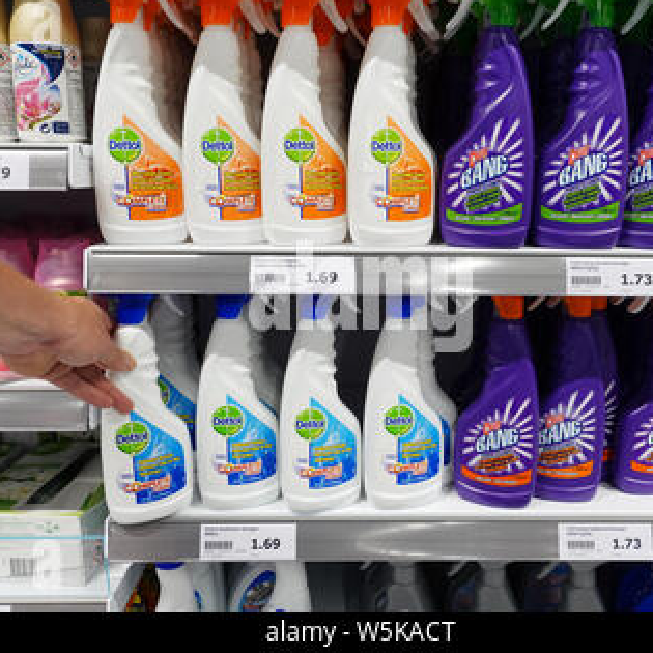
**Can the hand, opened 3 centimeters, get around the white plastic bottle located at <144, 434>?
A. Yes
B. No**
B

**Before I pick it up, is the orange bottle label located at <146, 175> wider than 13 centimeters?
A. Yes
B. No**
B

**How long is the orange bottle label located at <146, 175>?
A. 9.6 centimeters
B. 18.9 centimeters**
A

